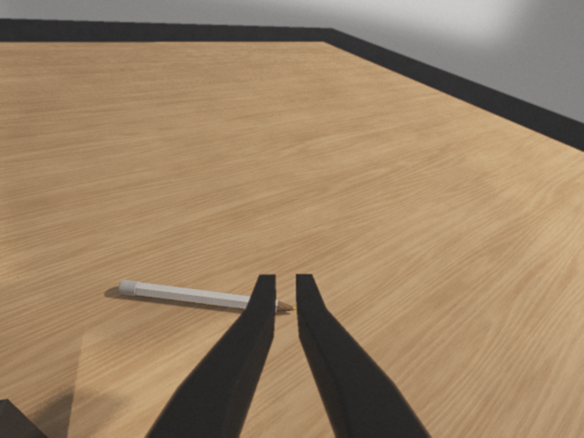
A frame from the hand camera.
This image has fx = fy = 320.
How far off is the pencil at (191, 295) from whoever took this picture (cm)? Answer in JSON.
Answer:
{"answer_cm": 18.3}
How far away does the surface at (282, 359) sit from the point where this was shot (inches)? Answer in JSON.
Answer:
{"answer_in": 6.7}
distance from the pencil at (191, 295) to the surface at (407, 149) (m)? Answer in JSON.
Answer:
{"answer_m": 0.318}
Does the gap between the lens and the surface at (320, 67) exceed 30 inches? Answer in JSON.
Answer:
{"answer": false}
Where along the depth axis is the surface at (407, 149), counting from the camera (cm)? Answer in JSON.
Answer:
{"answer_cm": 39.5}
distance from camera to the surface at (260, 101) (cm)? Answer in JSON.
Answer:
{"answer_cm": 44.2}
